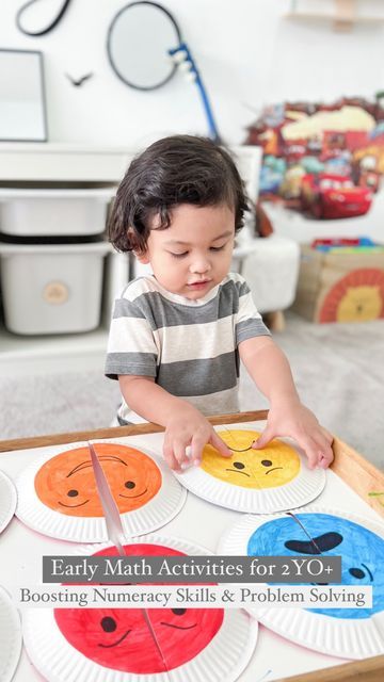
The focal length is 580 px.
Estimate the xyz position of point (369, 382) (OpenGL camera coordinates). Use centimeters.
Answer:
(56, -13, -181)

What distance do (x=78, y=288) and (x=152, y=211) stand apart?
1.17 metres

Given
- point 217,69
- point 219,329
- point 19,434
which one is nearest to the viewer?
point 219,329

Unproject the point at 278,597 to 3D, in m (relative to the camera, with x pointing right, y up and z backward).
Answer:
(0.06, -0.18, -0.40)

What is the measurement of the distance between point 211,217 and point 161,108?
1570mm

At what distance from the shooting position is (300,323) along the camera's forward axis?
233cm

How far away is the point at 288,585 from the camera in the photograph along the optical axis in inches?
16.1

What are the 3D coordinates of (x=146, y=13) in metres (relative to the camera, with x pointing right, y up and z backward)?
(-0.15, 1.08, -1.90)

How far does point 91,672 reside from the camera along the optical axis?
34 centimetres

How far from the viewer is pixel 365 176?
8.21ft

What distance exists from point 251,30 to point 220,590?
214 cm

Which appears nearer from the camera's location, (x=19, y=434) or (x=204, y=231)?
(x=204, y=231)

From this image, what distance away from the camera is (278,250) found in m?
2.07

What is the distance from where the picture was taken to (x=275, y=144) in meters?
2.29

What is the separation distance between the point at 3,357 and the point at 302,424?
50.8 inches

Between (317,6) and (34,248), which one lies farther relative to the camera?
(317,6)

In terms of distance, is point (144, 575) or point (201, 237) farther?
point (201, 237)

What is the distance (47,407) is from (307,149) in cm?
151

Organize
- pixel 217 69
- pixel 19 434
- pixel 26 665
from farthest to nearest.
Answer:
pixel 217 69, pixel 19 434, pixel 26 665

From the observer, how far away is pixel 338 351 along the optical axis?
80.9 inches

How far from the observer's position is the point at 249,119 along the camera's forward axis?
220 cm

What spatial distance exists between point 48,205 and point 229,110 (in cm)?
89

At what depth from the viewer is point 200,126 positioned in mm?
2113
